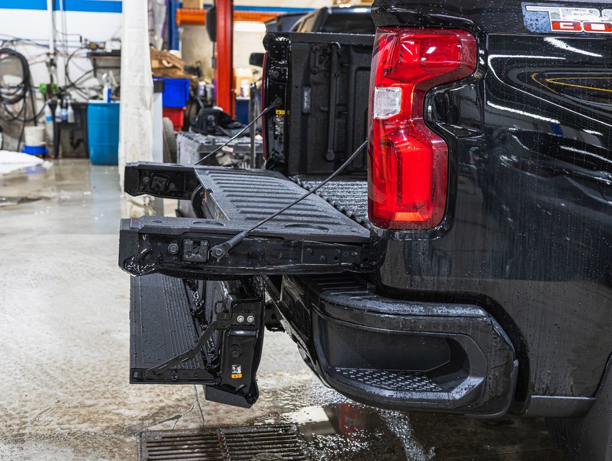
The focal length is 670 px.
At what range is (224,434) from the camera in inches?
107

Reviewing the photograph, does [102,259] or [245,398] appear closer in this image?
[245,398]

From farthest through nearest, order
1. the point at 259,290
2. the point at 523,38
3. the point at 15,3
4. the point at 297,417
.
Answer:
the point at 15,3 > the point at 297,417 > the point at 259,290 > the point at 523,38

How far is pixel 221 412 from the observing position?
9.52 feet

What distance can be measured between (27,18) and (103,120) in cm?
344

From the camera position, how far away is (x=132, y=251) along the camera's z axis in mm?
1689

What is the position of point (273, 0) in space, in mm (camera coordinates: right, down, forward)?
(-1076, -7548, 21984)

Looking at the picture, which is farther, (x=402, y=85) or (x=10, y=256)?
(x=10, y=256)

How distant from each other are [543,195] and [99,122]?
1119 centimetres

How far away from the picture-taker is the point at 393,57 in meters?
1.66

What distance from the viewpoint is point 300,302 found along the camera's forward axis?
1927 mm

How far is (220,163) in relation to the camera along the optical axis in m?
6.04

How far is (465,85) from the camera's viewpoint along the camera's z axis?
1.66 metres

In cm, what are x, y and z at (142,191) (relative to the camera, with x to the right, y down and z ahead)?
(-73, -17, 300)

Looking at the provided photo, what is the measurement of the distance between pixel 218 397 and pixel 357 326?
572 millimetres

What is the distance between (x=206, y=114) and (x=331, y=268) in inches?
199

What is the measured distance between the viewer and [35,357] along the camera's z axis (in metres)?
3.40

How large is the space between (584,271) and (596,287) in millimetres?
56

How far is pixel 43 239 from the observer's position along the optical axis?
6027 millimetres

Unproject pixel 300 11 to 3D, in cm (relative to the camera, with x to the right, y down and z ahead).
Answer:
(-19, -744, 2269)

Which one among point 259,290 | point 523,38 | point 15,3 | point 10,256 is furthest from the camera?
point 15,3

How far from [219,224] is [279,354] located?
191 cm

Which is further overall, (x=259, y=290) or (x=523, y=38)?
(x=259, y=290)
